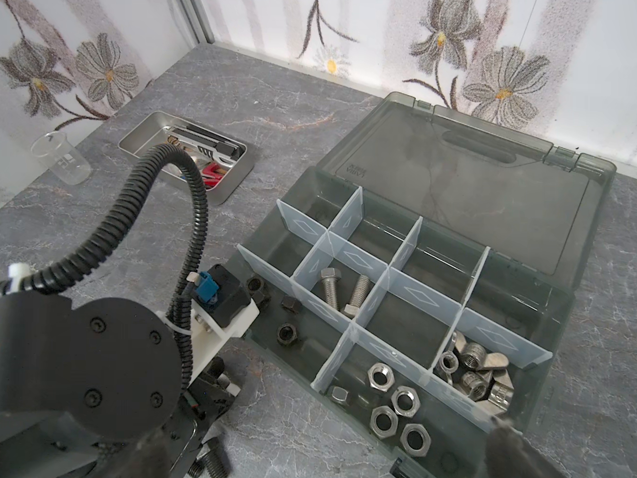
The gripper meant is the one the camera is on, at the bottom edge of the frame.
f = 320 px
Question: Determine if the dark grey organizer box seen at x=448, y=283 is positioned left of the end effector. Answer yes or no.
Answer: no

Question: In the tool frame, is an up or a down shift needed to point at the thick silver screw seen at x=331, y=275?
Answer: Go down.

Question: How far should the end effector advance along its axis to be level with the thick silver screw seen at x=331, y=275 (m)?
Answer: 0.24m in the pointing direction.

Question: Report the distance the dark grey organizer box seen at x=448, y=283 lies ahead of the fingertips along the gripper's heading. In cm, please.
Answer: Around 24cm to go.

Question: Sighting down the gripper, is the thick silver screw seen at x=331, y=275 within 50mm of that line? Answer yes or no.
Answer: no

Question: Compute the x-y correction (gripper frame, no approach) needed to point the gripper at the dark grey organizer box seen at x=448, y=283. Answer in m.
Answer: Go 0.13m right and 0.08m down.

